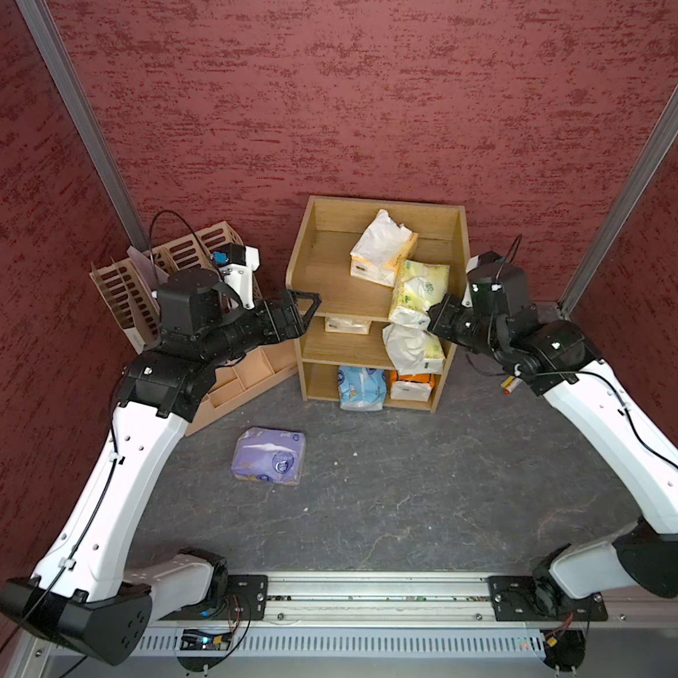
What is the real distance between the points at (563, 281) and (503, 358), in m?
0.85
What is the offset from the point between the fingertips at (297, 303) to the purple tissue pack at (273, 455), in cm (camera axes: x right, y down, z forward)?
-7.5, 29.6, 20.0
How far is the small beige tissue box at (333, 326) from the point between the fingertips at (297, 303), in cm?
26.1
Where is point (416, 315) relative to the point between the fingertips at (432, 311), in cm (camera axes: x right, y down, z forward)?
-2.8, 0.7, -0.2
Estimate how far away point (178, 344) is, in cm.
48.6
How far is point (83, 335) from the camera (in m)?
0.89
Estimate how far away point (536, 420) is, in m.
1.00
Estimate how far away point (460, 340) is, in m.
0.61
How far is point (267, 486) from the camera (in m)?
0.89
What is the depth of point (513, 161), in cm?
93.4
